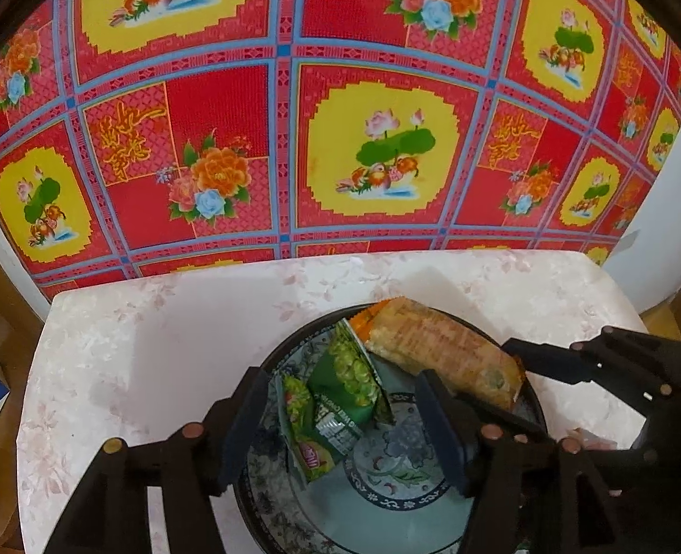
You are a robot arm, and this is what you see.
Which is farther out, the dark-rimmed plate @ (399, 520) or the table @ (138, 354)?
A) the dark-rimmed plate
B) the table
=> B) the table
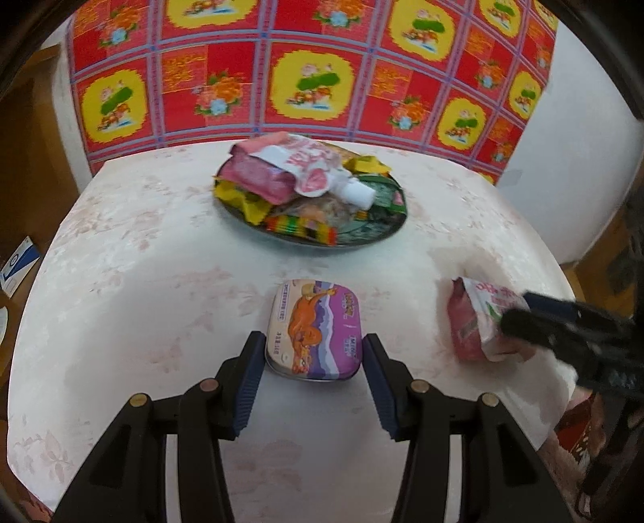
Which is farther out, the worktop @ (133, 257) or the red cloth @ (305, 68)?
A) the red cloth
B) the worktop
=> A) the red cloth
